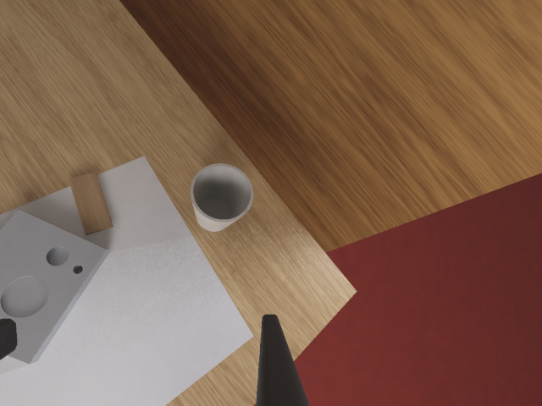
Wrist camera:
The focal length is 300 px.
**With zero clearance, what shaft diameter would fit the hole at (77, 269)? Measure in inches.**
About 0.4 inches.

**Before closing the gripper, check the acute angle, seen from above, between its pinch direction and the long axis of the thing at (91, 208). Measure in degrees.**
About 67°.

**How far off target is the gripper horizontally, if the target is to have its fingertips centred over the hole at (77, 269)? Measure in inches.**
About 4.1 inches.

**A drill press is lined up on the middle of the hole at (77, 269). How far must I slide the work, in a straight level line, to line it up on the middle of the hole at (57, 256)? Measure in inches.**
About 1.0 inches.

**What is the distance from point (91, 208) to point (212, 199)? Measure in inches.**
About 5.6 inches.

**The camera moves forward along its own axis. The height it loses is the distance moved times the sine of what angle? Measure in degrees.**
About 65°.

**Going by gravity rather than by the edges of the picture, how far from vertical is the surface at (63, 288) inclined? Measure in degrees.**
About 90°.

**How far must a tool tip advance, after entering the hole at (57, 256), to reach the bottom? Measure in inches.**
About 0.4 inches.

